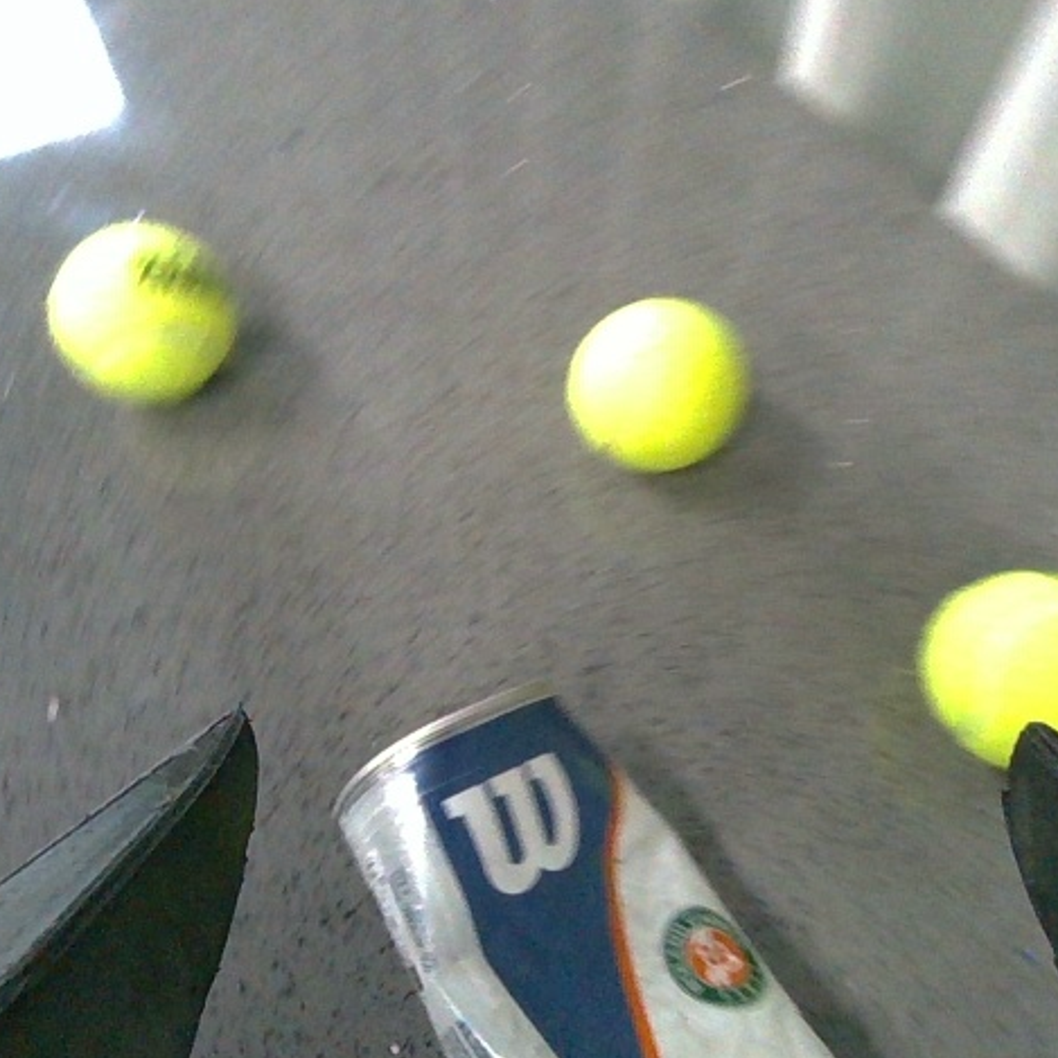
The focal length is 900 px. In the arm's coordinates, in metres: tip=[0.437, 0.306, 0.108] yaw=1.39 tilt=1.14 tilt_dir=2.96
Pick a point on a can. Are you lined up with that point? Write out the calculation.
Can: pixel (560, 928)
Where the gripper would land if lowered vertically: (563, 971)
Gap right in the picture ≈ 0.000 m
Gap up in the picture ≈ 0.011 m
Picture right, in the arm's axes = (cos(yaw), sin(yaw)) = (cos(1.39), sin(1.39)) = (0.180, 0.984)
Picture up, in the arm's axes = (-sin(yaw), cos(yaw)) = (-0.984, 0.180)
Move = gap right × picture right + gap up × picture up = 0.000 × (0.180, 0.984) + 0.011 × (-0.984, 0.180) = (-0.011, 0.002) m
Target = tip + move = (0.437, 0.306) + (-0.011, 0.002) = (0.426, 0.308) m
Distance to move = √((-0.011)² + 0.002²) = 0.011 m
Lined up (within 0.02 m)? 0.011 < 0.02, so yes
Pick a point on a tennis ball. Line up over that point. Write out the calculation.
Tennis ball: pixel (662, 368)
Where the gripper would land if lowered vertically: (563, 971)
Gap right in the picture ≈ 0.036 m
Gap up in the picture ≈ 0.202 m
Picture right, in the arm's axes = (cos(yaw), sin(yaw)) = (cos(1.39), sin(1.39)) = (0.180, 0.984)
Picture up, in the arm's axes = (-sin(yaw), cos(yaw)) = (-0.984, 0.180)
Move = gap right × picture right + gap up × picture up = 0.036 × (0.180, 0.984) + 0.202 × (-0.984, 0.180) = (-0.192, 0.072) m
Target = tip + move = (0.437, 0.306) + (-0.192, 0.072) = (0.245, 0.378) m
Distance to move = √((-0.192)² + 0.072²) = 0.205 m
Lined up before the move (within 0.02 m)? 0.205 ≥ 0.02, so no
